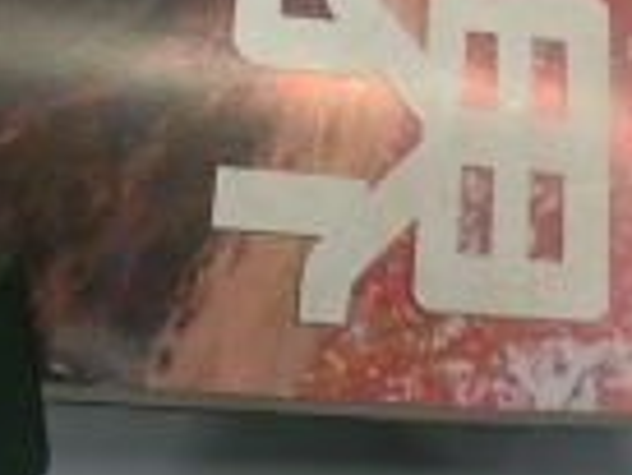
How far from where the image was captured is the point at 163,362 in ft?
0.299

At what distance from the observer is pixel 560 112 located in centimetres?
9.6

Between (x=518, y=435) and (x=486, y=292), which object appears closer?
(x=486, y=292)

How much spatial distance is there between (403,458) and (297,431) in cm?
1.3

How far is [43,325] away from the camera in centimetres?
9.3

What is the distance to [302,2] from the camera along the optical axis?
0.103m

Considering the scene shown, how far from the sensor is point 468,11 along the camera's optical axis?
0.333 feet

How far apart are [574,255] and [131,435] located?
0.056m

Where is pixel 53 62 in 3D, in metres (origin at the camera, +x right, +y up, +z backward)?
(-0.026, 0.017, -0.102)

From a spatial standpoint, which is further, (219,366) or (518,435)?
(518,435)

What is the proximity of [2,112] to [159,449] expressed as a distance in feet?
0.137

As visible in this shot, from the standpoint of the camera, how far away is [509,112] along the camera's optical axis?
0.318 ft

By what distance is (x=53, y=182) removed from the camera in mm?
98

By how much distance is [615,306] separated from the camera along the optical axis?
8.9 cm

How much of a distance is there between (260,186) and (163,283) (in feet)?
0.042

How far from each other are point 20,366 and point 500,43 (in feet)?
0.178

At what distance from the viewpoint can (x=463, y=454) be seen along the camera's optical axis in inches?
4.61

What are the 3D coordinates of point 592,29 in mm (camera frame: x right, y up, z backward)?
(29, 21, -100)

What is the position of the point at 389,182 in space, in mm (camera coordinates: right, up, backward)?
(7, 5, -95)

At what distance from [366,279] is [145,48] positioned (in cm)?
3.3
